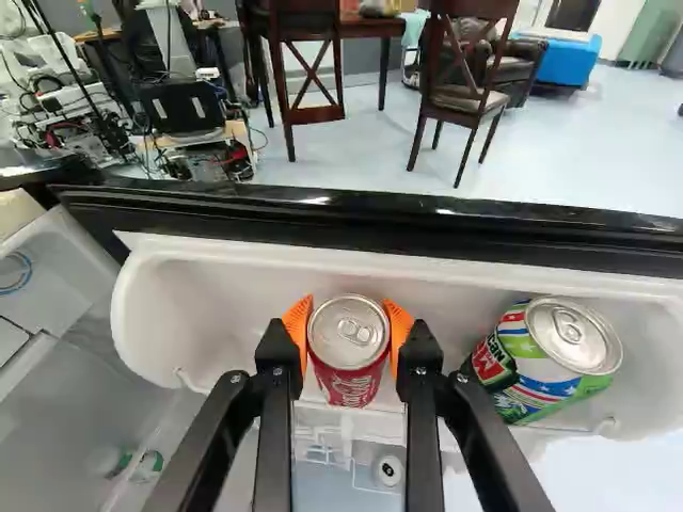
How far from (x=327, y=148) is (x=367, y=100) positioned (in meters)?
1.304

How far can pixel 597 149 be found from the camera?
6.763 feet

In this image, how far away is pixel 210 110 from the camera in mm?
1182

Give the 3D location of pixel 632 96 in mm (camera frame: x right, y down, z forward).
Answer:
(3785, -2324, 3265)

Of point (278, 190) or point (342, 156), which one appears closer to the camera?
point (278, 190)

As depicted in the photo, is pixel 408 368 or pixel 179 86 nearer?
pixel 408 368

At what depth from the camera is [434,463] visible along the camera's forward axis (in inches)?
3.41

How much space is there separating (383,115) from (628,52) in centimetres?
524.3

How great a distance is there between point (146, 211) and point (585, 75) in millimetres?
4296

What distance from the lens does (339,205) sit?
146 millimetres

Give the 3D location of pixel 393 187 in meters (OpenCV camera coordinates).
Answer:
(0.261, -0.516, 1.627)

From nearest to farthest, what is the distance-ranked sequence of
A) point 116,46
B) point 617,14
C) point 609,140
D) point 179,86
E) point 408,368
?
point 408,368
point 179,86
point 116,46
point 609,140
point 617,14

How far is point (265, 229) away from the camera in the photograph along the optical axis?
15.8cm

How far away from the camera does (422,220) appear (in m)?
0.143

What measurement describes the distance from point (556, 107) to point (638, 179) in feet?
5.085

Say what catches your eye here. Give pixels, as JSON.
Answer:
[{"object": "red-and-silver drink can", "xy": [350, 368]}]

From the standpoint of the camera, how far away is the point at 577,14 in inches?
172.80

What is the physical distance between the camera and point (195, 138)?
1187mm
